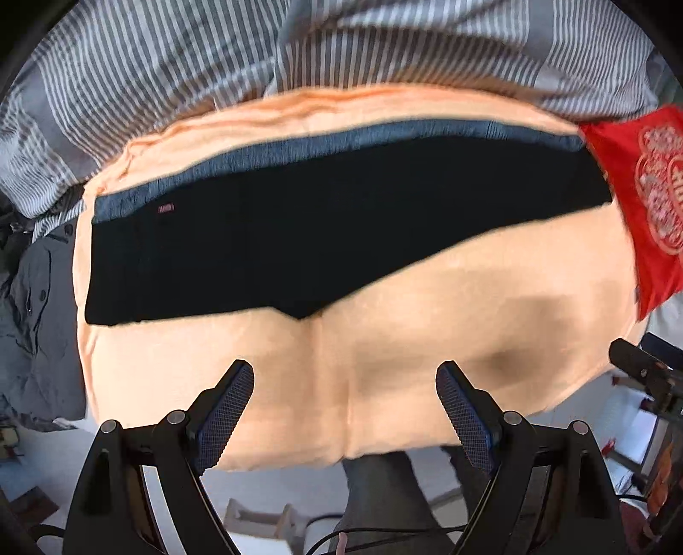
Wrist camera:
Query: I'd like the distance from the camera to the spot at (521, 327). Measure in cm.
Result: 28.0 cm.
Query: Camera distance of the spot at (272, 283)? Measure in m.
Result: Approximately 0.254 m.
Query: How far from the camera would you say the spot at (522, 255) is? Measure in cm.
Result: About 28.2 cm.
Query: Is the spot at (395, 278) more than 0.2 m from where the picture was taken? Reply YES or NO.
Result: YES
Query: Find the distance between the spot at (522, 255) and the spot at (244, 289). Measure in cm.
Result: About 34.1 cm.
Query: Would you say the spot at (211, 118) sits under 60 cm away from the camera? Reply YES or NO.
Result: YES
